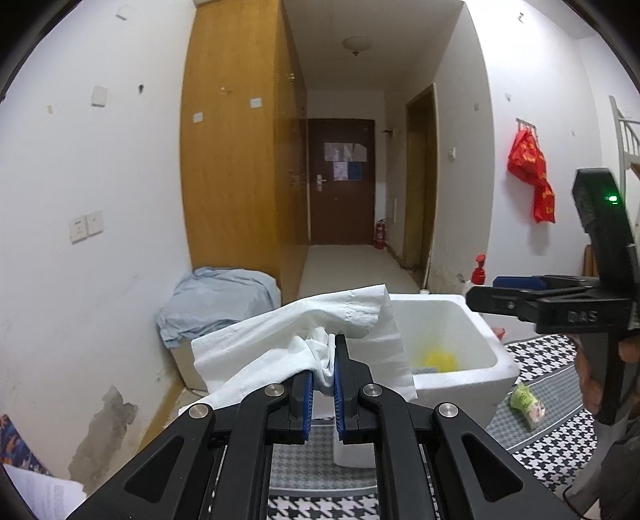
Between pixel column 321, row 105 and pixel column 281, row 281, the lens is nearest to pixel column 281, row 281.
The distance from the camera to pixel column 196, row 133 is 111 cm.
Of pixel column 314, row 466 and pixel column 167, row 256, the one farther from the camera is pixel column 167, row 256.
In camera coordinates, pixel column 349, row 225 has a depth of 387 cm.
Along the camera's viewing axis, pixel column 477, row 202 is 132 cm out.
The distance separating pixel column 477, row 202 and pixel column 167, row 256 is roughly 190 cm.
